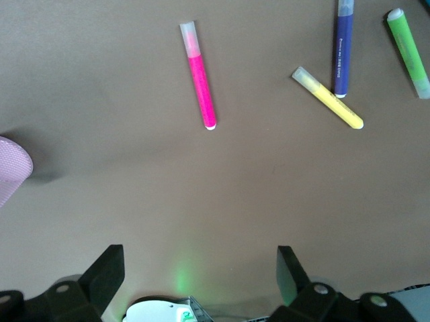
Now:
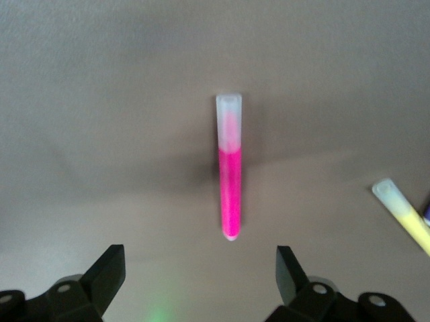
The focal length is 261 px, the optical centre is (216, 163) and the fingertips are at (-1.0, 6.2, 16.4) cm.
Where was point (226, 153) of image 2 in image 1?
[192, 58]
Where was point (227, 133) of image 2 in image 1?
[190, 44]
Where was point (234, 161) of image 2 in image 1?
[198, 62]
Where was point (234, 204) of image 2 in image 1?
[206, 97]
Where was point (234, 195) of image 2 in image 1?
[204, 89]
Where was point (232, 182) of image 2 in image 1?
[200, 78]
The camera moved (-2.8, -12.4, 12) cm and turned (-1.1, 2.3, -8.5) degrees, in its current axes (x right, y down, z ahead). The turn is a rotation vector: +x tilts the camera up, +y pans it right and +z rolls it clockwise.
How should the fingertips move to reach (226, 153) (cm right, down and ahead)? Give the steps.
Match in image 1: (192, 58)
Lens distortion: small
Without the rotation = (192, 58) rotated by (1.1, -2.3, 8.5) degrees = (198, 49)
Parallax in y = 49 - 153 = -104 px
Pixels from centre = 49 - 163 = -114 px
Depth = (focal length · move down - pixels from centre · move ahead) / parallax = (261 · (-12.4) - (-114) · 12) / (-104) = (-3236.4 - (-1368)) / (-104) = -1868.4 / (-104) = 18.0 cm
Right of the camera = (x - centre x) · depth / focal length = (226 - 216) · 18.0 / 261 = 0.7 cm
Down from the camera = (y - centre y) · depth / focal length = (153 - 163) · 18.0 / 261 = -0.7 cm
From the fingertips = (right, down, depth) - fingertips = (0.7, -0.7, 18.0) - (-1.0, 6.2, 16.4) = (1.7, -6.9, 1.6) cm
Between the fingers? no
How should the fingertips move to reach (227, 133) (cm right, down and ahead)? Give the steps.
Match in image 1: (190, 44)
Lens distortion: small
Without the rotation = (190, 44) rotated by (1.1, -2.3, 8.5) degrees = (198, 34)
Parallax in y = 34 - 133 = -99 px
Pixels from centre = 34 - 163 = -129 px
Depth = (focal length · move down - pixels from centre · move ahead) / parallax = (261 · (-12.4) - (-129) · 12) / (-99) = (-3236.4 - (-1548)) / (-99) = -1688.4 / (-99) = 17.1 cm
Right of the camera = (x - centre x) · depth / focal length = (227 - 216) · 17.1 / 261 = 0.7 cm
Down from the camera = (y - centre y) · depth / focal length = (133 - 163) · 17.1 / 261 = -2.0 cm
From the fingertips = (right, down, depth) - fingertips = (0.7, -2.0, 17.1) - (-1.0, 6.2, 16.4) = (1.7, -8.2, 0.7) cm
Between the fingers? no
